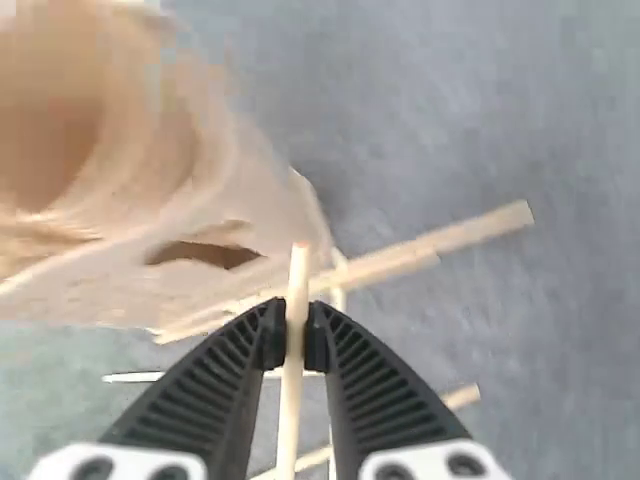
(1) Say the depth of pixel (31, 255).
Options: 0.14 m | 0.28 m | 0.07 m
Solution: 0.14 m
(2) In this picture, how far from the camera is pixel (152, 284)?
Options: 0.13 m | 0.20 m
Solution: 0.20 m
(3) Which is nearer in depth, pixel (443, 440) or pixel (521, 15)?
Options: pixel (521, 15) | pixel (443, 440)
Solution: pixel (443, 440)
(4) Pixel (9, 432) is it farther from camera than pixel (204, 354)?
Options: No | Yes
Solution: Yes
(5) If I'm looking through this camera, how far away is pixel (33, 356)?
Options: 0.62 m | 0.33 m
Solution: 0.33 m
